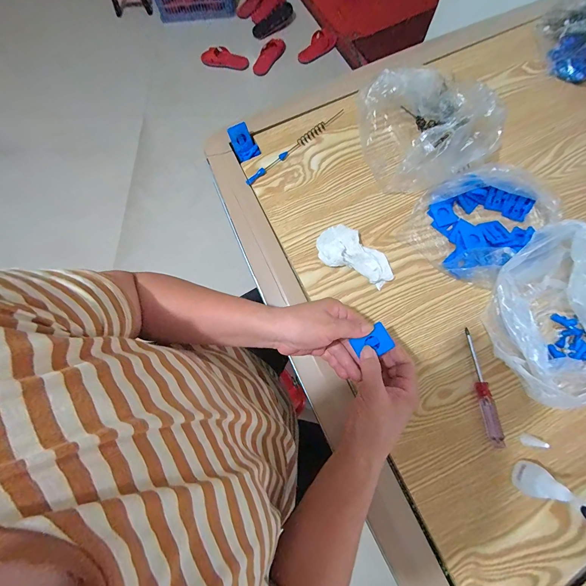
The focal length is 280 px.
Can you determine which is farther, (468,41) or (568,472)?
(468,41)

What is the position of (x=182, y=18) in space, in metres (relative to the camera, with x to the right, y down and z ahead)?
(-0.691, -1.715, 1.774)

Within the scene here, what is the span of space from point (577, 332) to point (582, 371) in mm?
60

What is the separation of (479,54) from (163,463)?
0.81 metres

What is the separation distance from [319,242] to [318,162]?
152 mm

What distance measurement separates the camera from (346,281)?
433 mm

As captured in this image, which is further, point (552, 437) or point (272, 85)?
point (272, 85)

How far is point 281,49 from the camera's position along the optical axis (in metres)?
1.66

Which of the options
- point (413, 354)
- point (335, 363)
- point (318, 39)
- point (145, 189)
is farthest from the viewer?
point (318, 39)

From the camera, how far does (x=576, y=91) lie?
1.697 ft

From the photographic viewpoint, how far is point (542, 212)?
446 millimetres

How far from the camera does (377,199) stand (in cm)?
46.8

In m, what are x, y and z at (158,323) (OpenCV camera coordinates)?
(-0.161, 0.037, 0.341)

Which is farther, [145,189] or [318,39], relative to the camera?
[318,39]

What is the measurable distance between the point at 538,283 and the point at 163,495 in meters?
0.50

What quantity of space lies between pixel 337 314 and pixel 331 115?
392 millimetres

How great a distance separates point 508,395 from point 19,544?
49.4 cm

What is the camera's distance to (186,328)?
34.6 centimetres

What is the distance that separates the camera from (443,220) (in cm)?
45.1

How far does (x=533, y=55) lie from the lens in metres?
0.53

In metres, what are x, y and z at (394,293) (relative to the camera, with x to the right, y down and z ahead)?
(0.153, 0.001, 0.427)

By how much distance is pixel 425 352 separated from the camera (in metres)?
0.40

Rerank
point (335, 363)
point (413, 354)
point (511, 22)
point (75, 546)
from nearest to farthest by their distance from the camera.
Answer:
1. point (75, 546)
2. point (335, 363)
3. point (413, 354)
4. point (511, 22)
